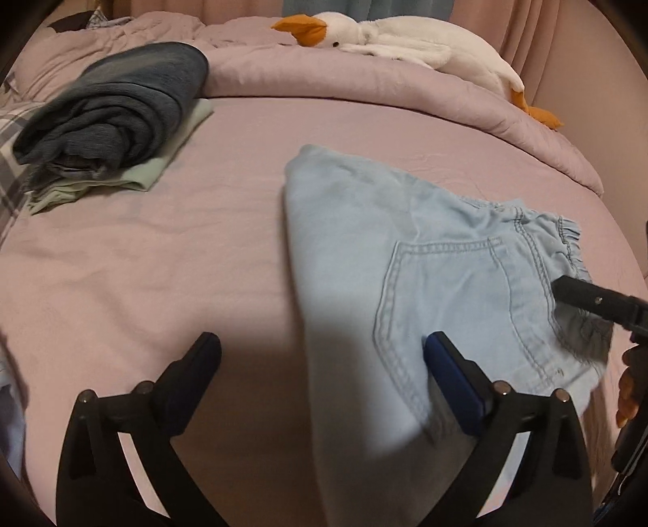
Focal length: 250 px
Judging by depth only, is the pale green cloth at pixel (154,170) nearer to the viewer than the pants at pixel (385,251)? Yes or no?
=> No
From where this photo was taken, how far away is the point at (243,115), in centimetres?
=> Depth: 25.6 cm.
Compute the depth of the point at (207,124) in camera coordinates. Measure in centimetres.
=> It's roughly 24.1 cm from the lens.
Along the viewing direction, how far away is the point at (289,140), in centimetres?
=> That's 22.6 cm.
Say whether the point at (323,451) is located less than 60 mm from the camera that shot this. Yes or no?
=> No
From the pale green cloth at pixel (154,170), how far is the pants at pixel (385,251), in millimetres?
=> Best guess: 205 mm.
